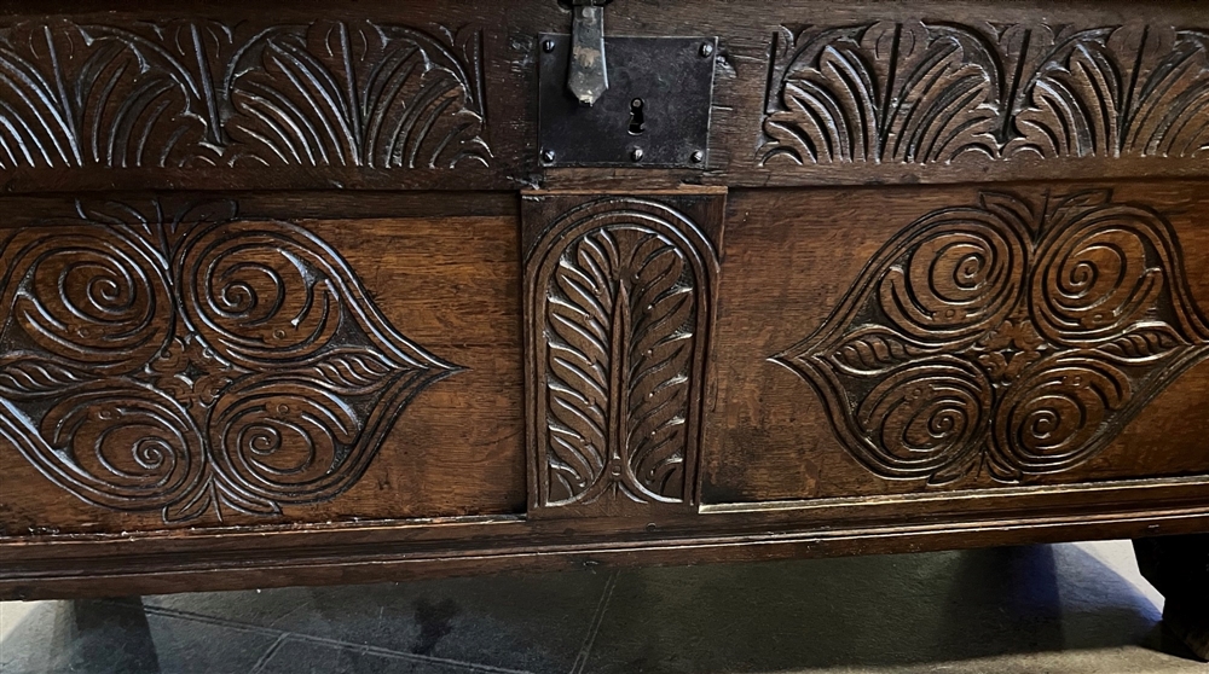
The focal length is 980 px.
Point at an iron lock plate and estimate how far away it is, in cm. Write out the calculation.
Position in the image: (630, 105)
Opposite edges: (539, 118), (712, 92)
Apparent size = √((712 - 539)² + (118 - 92)²) = 175 px
Actual size ≈ 14.3 cm
Depth = focal length × actual size / apparent size = 980 × 14.3 / 175 = 80.1 cm
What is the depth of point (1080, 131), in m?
0.839
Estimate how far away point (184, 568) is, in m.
0.933
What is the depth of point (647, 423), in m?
0.912
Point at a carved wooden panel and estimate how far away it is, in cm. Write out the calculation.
Position in the image: (618, 347)
Opposite edges: (606, 511), (630, 197)
Apparent size = √((630 - 606)² + (511 - 197)²) = 315 px
Actual size ≈ 28.4 cm
Depth = focal length × actual size / apparent size = 980 × 28.4 / 315 = 88.4 cm
